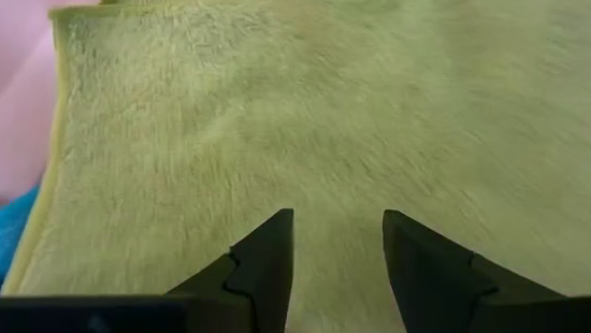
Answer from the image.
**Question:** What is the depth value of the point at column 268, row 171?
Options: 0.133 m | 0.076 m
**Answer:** 0.133 m

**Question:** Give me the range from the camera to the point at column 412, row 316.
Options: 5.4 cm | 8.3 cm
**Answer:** 8.3 cm

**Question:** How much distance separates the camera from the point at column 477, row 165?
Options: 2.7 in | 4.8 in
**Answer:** 4.8 in

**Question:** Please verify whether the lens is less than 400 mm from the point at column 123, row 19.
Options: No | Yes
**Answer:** Yes

